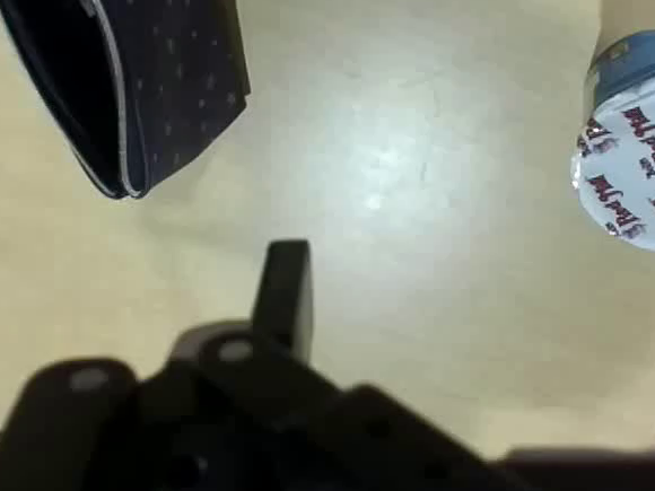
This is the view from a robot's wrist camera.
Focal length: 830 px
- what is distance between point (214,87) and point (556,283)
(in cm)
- 25 centimetres
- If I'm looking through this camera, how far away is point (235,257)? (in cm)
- 56 centimetres
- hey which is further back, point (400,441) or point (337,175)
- point (337,175)
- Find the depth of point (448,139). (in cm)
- 48 centimetres
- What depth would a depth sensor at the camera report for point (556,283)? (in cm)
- 52 centimetres
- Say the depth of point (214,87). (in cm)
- 45 centimetres
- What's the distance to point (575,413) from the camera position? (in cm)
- 58 centimetres
